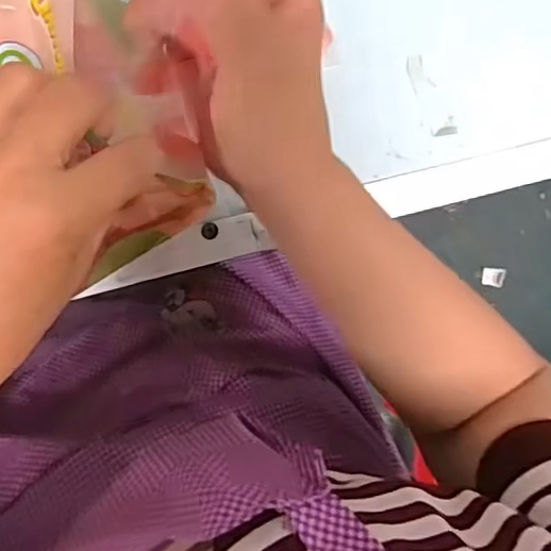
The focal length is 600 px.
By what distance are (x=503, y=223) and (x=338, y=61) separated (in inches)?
33.08

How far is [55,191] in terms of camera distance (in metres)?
0.187

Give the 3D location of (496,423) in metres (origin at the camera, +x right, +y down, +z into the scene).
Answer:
(0.106, 0.069, 0.337)

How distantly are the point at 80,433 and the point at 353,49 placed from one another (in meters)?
0.293

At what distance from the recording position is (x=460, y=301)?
1.080 feet

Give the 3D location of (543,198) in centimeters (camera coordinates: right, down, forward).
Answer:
(46.9, -14.8, 115.1)

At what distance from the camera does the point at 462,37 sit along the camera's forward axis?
39.7cm

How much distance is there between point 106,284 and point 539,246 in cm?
100.1

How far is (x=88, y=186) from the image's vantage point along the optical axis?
19.4 centimetres

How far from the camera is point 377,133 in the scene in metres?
0.388

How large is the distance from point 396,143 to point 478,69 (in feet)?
0.247

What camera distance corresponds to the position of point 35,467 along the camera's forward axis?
0.351 metres

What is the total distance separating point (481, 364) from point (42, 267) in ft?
0.748

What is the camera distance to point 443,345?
323mm

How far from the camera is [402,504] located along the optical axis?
273mm

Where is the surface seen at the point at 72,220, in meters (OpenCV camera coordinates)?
(-0.067, -0.018, 0.191)

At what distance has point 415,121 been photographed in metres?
0.393
